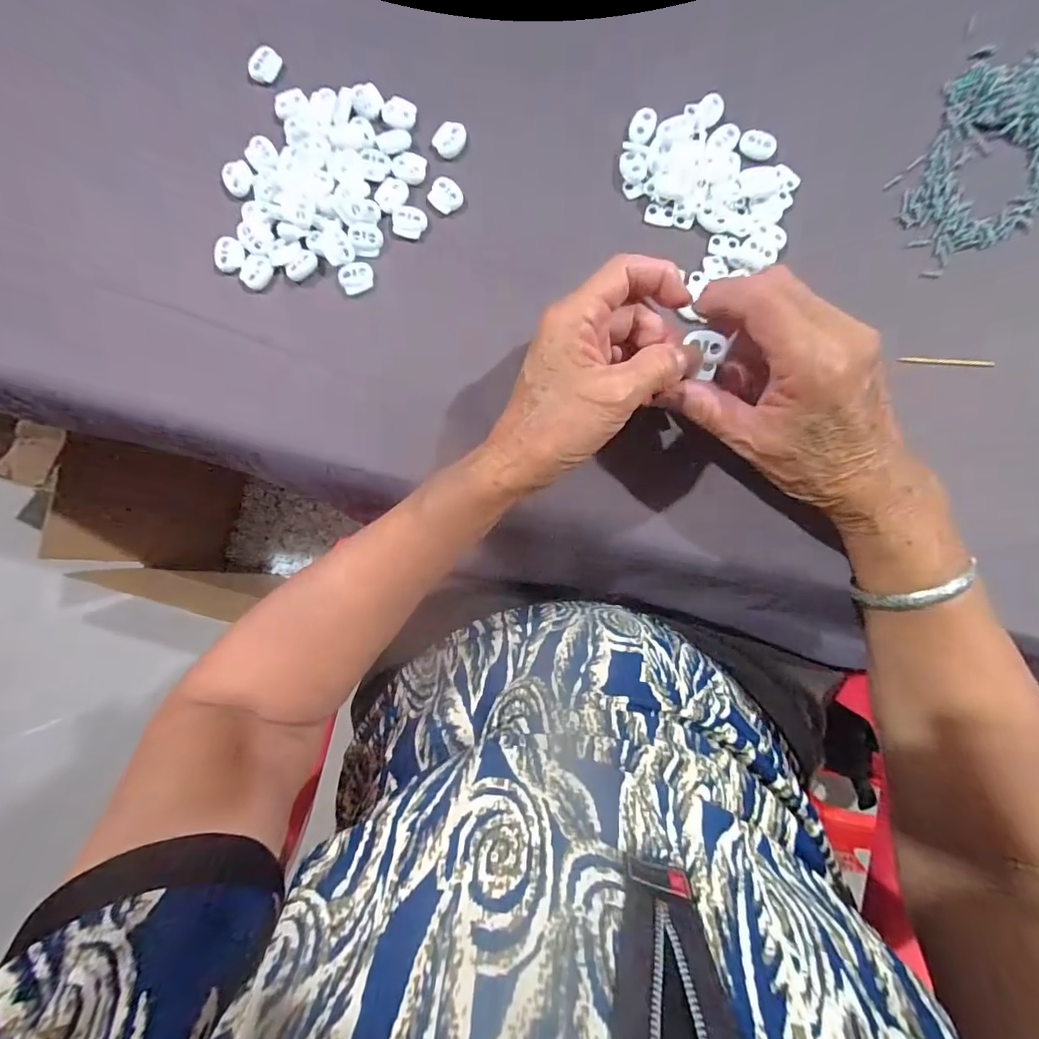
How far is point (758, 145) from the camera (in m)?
0.302
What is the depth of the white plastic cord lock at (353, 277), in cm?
31.6
